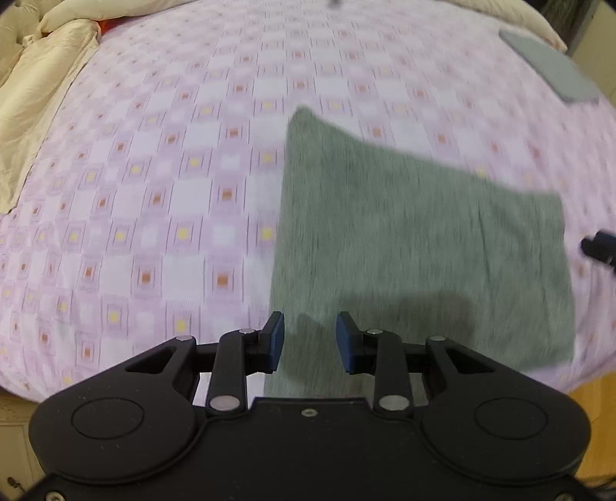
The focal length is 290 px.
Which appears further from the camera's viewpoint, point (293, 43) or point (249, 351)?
point (293, 43)

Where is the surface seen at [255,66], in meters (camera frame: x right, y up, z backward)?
(-0.068, 0.230, -0.292)

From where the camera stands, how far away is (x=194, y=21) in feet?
1.193

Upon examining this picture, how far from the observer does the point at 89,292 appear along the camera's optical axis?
0.191 metres

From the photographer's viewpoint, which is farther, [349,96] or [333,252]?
[349,96]

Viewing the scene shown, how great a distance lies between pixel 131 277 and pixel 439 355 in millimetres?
217

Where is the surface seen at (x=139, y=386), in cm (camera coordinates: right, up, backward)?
(-4.4, -3.3, -5.9)

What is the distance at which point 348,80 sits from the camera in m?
0.282

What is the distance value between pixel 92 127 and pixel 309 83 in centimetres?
27.7

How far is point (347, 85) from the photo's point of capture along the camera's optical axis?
27.8cm

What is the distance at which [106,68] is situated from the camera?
314 mm

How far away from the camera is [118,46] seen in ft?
1.158

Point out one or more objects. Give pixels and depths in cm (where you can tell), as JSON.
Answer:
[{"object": "pants", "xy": [416, 247]}, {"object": "bedspread", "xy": [173, 193], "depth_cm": 22.4}]

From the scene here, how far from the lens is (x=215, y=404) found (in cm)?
5.9

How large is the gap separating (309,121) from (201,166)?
0.103m

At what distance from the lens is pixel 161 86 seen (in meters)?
0.282

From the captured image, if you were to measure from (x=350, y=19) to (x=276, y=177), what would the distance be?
1.175ft
